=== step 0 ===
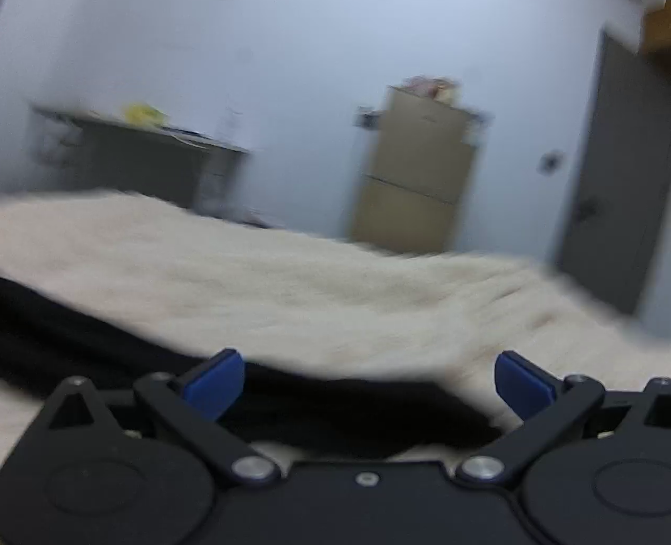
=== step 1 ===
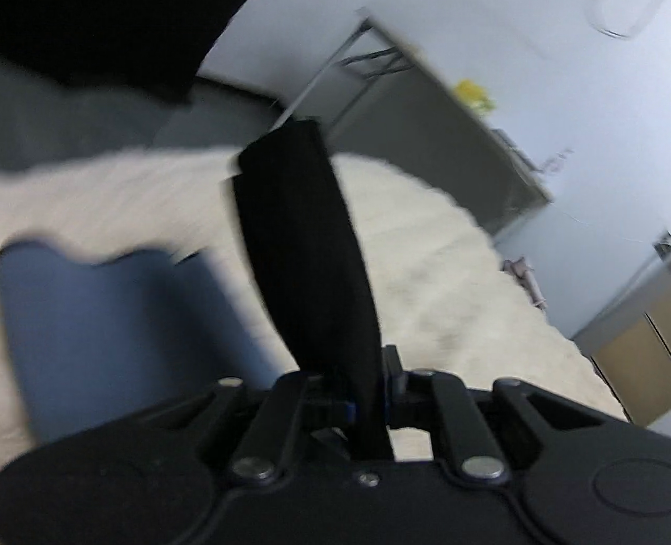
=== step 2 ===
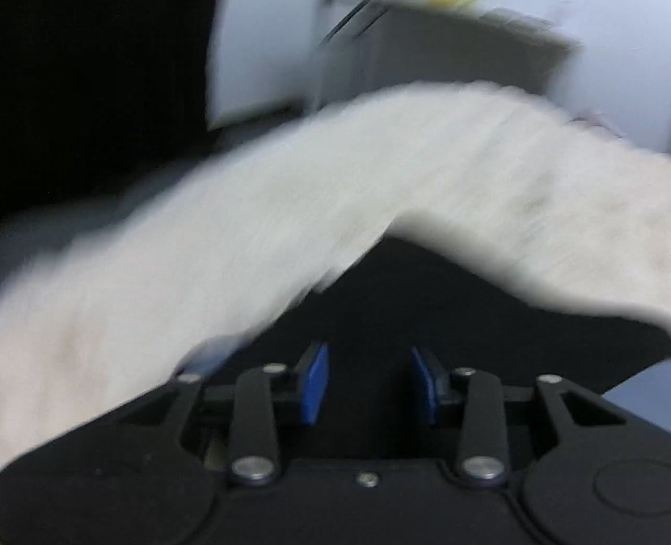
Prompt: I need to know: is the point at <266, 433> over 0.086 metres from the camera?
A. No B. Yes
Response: A. No

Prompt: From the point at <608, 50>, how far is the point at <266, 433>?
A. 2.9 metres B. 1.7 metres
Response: B. 1.7 metres

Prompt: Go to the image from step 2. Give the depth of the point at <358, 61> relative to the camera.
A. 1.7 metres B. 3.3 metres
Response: A. 1.7 metres

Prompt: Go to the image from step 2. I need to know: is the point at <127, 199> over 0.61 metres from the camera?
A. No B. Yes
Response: B. Yes

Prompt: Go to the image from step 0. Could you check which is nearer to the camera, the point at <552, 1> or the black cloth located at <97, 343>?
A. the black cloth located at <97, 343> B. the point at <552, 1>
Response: A. the black cloth located at <97, 343>

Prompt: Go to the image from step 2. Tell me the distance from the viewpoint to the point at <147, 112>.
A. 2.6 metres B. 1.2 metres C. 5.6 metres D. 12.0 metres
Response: B. 1.2 metres

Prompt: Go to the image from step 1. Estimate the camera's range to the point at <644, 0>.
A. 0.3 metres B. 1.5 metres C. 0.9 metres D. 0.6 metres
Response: C. 0.9 metres

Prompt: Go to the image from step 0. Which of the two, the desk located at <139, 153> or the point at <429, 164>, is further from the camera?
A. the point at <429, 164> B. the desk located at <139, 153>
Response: B. the desk located at <139, 153>

